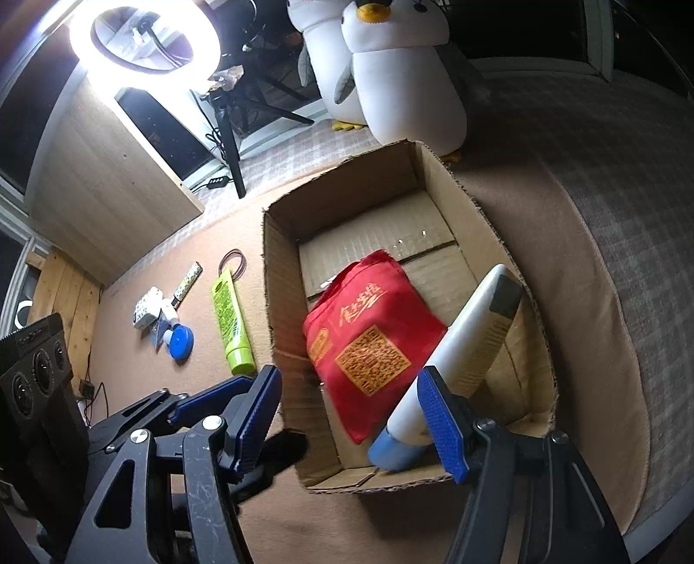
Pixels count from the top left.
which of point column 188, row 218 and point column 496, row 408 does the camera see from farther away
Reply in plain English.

Point column 188, row 218.

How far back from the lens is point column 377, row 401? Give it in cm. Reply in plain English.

Close to 16.7 cm.

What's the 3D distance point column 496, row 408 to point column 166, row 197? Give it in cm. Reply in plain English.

It's about 59.5 cm.

